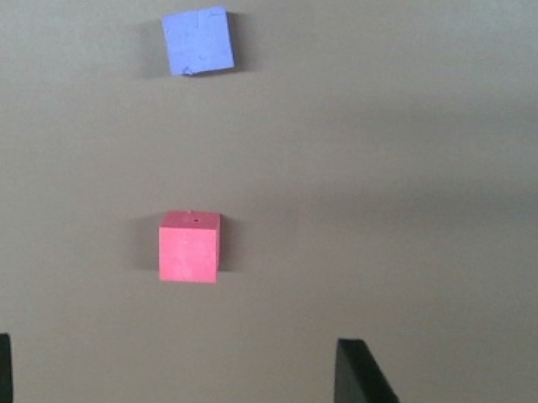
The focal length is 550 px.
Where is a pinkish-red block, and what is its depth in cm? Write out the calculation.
Location: (189, 249)
Endpoints: (188, 281), (190, 211)
Size in pixels = √((190 - 188)² + (281 - 211)²) = 70 px
True size ≈ 7.6 cm
Depth = focal length × true size / size in pixels = 550 × 7.6 / 70 = 59.7 cm
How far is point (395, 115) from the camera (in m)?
0.590
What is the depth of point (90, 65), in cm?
60.2
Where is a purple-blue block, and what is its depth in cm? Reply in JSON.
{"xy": [198, 41], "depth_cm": 53.3}
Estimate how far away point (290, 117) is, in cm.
59.8
